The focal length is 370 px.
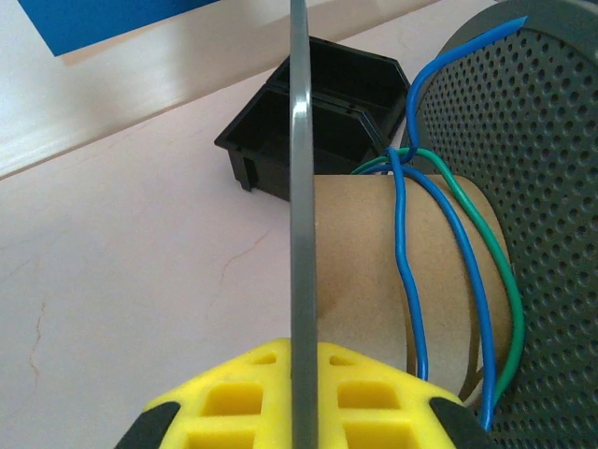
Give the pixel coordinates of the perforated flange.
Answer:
(551, 206)

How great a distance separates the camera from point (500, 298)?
11.3 cm

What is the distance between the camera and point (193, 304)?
41.0 centimetres

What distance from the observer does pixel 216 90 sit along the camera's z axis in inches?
23.94

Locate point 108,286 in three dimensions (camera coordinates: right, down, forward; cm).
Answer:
(-22.2, 7.3, 42.5)

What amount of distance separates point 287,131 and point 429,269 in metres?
0.44

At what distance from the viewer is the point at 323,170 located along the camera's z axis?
504 millimetres

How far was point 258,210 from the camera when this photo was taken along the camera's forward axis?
0.47m

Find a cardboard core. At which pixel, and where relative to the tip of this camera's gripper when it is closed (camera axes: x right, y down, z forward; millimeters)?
(364,262), offset (18, -23, 19)

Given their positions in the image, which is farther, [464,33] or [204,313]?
[204,313]

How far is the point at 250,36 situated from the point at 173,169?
0.812ft

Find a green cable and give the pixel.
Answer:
(509, 281)

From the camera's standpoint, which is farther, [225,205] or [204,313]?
[225,205]

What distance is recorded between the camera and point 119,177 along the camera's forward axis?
51.1cm

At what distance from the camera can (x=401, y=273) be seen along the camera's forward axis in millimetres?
110

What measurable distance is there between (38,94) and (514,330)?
0.57m

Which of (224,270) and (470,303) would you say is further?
(224,270)

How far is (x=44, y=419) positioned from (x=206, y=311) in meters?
0.18

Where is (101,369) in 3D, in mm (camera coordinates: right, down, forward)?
(-205, 151, 376)

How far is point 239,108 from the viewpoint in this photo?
0.57 meters
